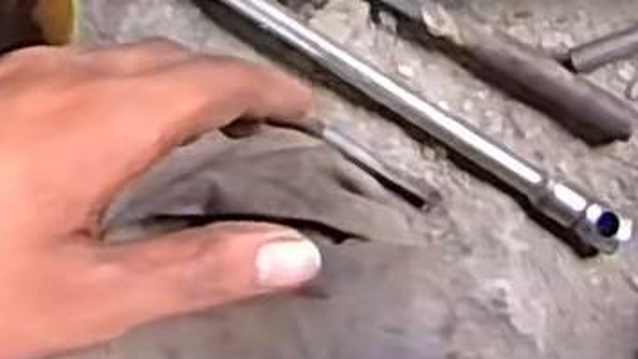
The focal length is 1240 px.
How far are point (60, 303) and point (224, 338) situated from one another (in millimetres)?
295

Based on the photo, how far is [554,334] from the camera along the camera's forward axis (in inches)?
26.61

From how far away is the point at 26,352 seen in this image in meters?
0.290

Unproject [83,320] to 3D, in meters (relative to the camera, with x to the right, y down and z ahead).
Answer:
(-0.054, 0.033, 0.297)

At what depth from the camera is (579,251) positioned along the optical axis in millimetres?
667

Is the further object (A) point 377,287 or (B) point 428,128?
(B) point 428,128

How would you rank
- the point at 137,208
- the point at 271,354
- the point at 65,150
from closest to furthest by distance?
the point at 65,150 → the point at 271,354 → the point at 137,208

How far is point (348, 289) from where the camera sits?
595mm

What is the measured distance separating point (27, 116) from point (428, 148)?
409mm

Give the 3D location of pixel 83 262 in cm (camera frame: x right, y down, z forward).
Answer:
(-5.4, 1.9, 29.6)

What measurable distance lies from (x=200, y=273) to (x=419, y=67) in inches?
15.37

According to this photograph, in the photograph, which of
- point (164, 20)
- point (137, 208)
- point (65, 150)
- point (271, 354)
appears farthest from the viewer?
point (164, 20)

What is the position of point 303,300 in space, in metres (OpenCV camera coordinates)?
(-0.007, 0.057, 0.594)

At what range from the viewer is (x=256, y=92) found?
0.342 meters

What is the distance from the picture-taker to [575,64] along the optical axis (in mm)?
647

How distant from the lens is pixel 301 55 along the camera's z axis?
0.689m

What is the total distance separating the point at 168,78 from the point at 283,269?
0.187 feet

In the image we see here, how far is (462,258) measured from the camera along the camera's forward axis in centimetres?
68.0

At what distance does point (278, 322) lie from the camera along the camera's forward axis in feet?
1.932

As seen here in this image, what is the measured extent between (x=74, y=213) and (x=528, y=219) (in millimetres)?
412

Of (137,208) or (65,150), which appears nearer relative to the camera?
(65,150)

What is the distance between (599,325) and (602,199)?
0.232 feet

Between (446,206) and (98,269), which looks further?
(446,206)
